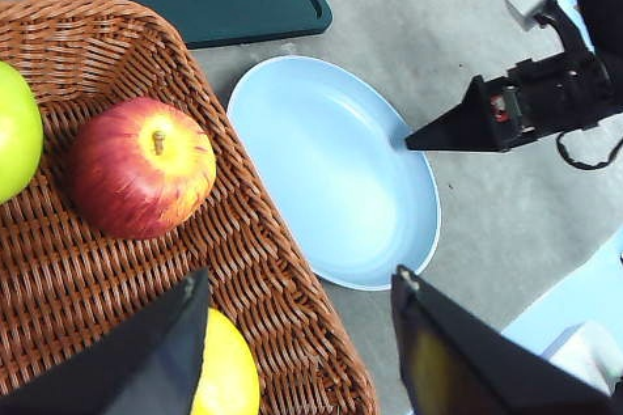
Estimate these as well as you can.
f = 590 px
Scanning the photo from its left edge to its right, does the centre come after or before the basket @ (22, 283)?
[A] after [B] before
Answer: A
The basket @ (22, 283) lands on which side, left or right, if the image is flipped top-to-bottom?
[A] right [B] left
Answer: B
